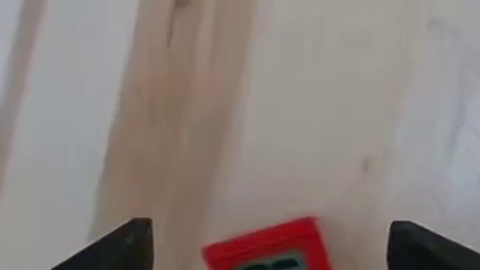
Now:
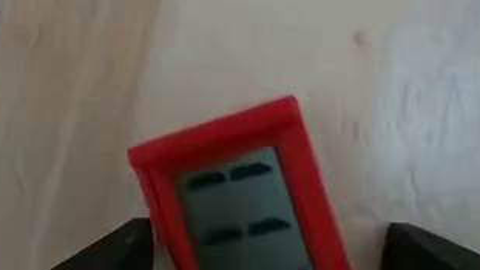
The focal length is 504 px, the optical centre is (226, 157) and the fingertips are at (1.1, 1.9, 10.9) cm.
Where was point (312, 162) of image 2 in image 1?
[326, 260]
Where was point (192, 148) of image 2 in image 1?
[245, 249]
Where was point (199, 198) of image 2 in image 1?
out of view
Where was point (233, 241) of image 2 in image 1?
out of view
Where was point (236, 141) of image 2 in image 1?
[275, 245]
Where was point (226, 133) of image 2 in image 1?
[268, 239]
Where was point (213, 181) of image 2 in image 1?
out of view
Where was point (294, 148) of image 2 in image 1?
[313, 251]
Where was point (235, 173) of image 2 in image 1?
[273, 266]
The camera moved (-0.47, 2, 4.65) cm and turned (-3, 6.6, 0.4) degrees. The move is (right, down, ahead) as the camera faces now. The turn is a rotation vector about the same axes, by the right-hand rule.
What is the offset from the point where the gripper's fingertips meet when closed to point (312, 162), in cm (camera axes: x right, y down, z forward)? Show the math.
Same point in image 1: (326, 260)
Lens distortion: small
Without the rotation = (326, 260) rotated by (3, -6.6, -0.4) degrees = (267, 231)
Shift in y = 231 - 162 = 69 px
Pixels from centre = 231 - 157 = 74 px
Depth = (focal length * move down - pixels from centre * move ahead) / shift = (504 * 2 - 74 * 4.65) / 69 = (1008 - 344.1) / 69 = 663.9 / 69 = 9.6 cm
Right of the camera = (x - centre x) * depth / focal length = (312 - 226) * 9.6 / 504 = 1.6 cm
Down from the camera = (y - centre y) * depth / focal length = (162 - 157) * 9.6 / 504 = 0.1 cm
Offset = (right, down, depth) - fingertips = (1.6, 0.1, 9.6) - (1.1, 1.9, 10.9) = (0.5, -1.8, -1.3) cm
Between the fingers? no
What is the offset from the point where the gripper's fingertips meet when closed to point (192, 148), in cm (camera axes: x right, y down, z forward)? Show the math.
Same point in image 1: (245, 249)
Lens distortion: small
Without the rotation = (245, 249) rotated by (3, -6.6, -0.4) degrees = (187, 222)
Shift in y = 222 - 148 = 74 px
Pixels from centre = 222 - 157 = 65 px
Depth = (focal length * move down - pixels from centre * move ahead) / shift = (504 * 2 - 65 * 4.65) / 74 = (1008 - 302.25) / 74 = 705.75 / 74 = 9.5 cm
Right of the camera = (x - centre x) * depth / focal length = (192 - 226) * 9.5 / 504 = -0.6 cm
Down from the camera = (y - centre y) * depth / focal length = (148 - 157) * 9.5 / 504 = -0.2 cm
Offset = (right, down, depth) - fingertips = (-0.6, -0.2, 9.5) - (1.1, 1.9, 10.9) = (-1.7, -2.1, -1.4) cm
Between the fingers? no
